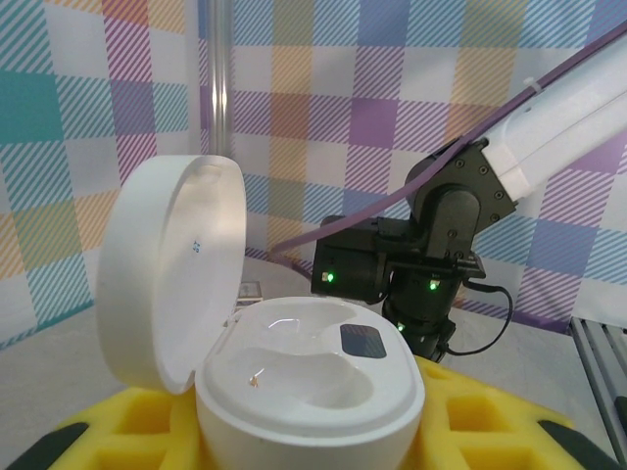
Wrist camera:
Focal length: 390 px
spatial distance the surface at 131,38 to the surface at 317,336 (metres):
0.702
camera range to the surface at 291,453 (metres):
0.061
measured depth of the surface at 217,94 (metres):
0.812
d(the surface at 608,148, the surface at 217,94) (metres):
0.710
depth reading for the surface at 608,148 (metres):
0.582
closer: the surface at 131,38 or the surface at 317,336:
surface at 317,336
